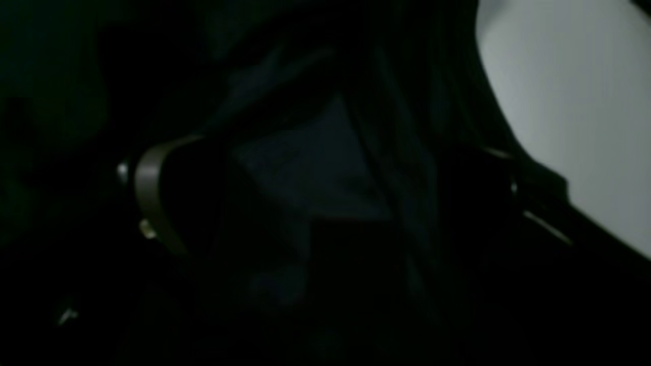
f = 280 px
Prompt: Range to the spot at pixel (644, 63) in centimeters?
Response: 16.3

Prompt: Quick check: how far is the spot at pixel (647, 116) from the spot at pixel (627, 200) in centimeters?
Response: 5.5

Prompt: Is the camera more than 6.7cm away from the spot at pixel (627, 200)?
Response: Yes

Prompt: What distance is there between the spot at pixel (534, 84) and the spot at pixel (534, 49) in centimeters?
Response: 2.0

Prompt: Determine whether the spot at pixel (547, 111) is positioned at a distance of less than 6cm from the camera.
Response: No

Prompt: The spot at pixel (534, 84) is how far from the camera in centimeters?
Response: 14.5

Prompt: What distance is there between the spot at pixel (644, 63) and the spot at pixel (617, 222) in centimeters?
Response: 10.2

